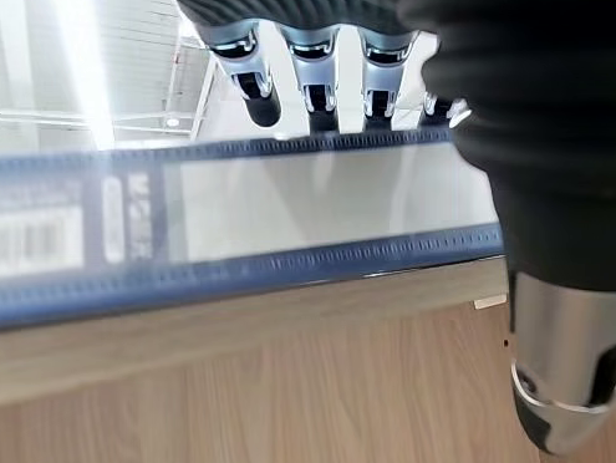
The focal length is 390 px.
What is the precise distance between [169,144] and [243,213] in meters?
0.02

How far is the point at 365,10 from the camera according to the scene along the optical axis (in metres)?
0.09

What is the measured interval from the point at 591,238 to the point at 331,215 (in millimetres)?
55

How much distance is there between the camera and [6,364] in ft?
0.29

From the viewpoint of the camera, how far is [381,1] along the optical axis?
69 millimetres

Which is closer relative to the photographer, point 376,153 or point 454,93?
point 454,93

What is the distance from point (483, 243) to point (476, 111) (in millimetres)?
48

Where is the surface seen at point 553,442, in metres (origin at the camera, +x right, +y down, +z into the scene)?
(0.056, 0.049, 0.083)

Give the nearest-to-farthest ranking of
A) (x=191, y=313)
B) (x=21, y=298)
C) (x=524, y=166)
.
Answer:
1. (x=524, y=166)
2. (x=21, y=298)
3. (x=191, y=313)

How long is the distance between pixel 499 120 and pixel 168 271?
0.07m

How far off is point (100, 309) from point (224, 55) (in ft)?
0.27

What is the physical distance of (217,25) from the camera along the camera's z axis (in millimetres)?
101

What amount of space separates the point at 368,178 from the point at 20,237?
0.250 feet

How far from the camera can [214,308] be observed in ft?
0.34

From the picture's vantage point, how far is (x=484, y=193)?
0.347 feet

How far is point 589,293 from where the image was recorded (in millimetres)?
61

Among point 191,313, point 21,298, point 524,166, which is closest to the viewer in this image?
point 524,166

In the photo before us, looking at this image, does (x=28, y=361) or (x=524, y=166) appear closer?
(x=524, y=166)

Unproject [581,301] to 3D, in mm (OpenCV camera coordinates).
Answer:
(47, 12, 62)

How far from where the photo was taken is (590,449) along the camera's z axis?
515 mm

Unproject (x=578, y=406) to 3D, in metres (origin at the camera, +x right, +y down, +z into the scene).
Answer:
(0.054, 0.035, 0.072)

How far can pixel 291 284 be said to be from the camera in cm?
9.1

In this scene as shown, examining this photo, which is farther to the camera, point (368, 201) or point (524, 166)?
point (368, 201)
